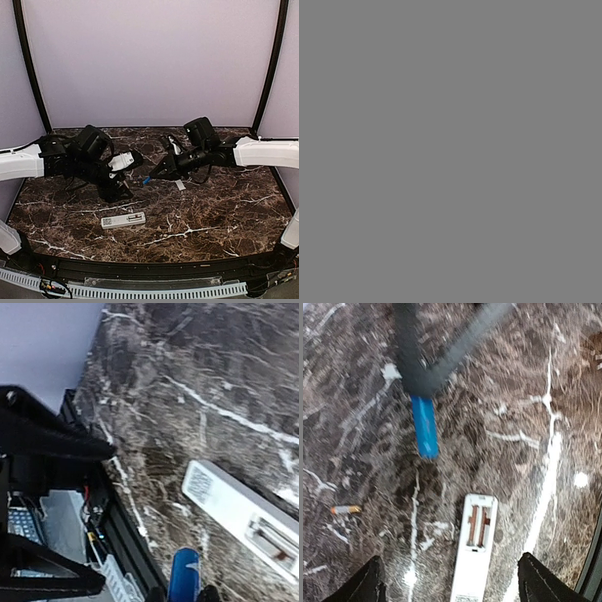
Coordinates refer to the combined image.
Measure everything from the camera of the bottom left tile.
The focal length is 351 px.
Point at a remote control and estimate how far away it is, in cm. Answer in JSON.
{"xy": [252, 519], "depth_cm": 26.2}
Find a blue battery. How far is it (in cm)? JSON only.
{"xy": [182, 584], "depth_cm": 10.3}
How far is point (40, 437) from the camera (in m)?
0.147
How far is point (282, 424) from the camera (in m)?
0.273
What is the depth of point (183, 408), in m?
0.377
